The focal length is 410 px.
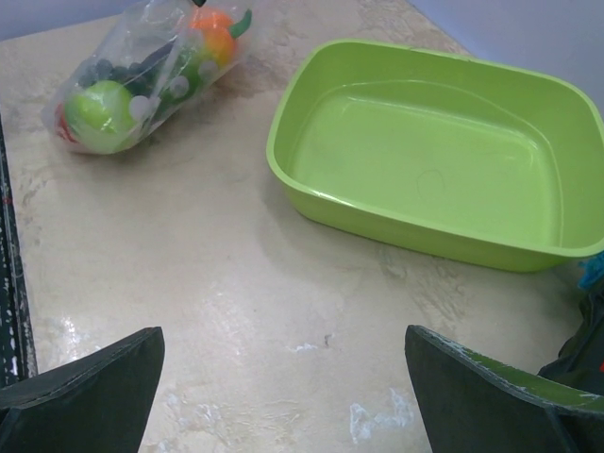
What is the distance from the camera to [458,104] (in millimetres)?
569

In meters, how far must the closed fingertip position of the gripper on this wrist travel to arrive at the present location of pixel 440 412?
0.057

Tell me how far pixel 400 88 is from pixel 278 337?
386 mm

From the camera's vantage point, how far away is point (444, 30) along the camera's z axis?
2.365 feet

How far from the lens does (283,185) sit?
40.8cm

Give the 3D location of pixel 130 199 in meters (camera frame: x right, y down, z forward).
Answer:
(-0.205, -0.032, 0.482)

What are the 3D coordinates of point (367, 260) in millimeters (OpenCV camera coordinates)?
(71, 37, 449)

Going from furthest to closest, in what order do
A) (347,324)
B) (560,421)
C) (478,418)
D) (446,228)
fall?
(347,324)
(446,228)
(478,418)
(560,421)

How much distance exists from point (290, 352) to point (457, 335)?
16.5 centimetres

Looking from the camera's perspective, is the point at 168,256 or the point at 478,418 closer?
the point at 478,418

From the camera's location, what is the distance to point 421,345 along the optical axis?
127mm

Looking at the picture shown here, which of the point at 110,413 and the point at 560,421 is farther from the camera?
the point at 110,413

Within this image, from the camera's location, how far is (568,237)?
0.444 m

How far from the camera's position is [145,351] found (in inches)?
4.79

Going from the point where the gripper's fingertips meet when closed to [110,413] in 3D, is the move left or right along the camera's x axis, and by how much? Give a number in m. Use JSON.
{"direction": "left", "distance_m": 0.040}

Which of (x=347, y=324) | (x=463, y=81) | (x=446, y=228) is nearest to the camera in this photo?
(x=446, y=228)

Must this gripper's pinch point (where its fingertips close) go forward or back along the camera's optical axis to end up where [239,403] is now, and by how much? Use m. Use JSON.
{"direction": "forward", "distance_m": 0.214}

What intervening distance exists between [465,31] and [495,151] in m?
0.278

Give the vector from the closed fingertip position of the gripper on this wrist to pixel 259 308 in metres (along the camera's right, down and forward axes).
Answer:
(-0.037, 0.045, 0.266)

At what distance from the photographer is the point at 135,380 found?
113 millimetres

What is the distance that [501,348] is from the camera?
0.399 meters

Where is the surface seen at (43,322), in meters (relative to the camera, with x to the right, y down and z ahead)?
(-0.256, 0.095, 0.393)

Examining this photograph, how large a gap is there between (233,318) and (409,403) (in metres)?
0.181

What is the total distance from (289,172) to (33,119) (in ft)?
1.225

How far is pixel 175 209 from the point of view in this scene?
478mm

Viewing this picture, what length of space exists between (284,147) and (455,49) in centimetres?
40.4

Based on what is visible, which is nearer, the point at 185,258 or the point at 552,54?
the point at 185,258
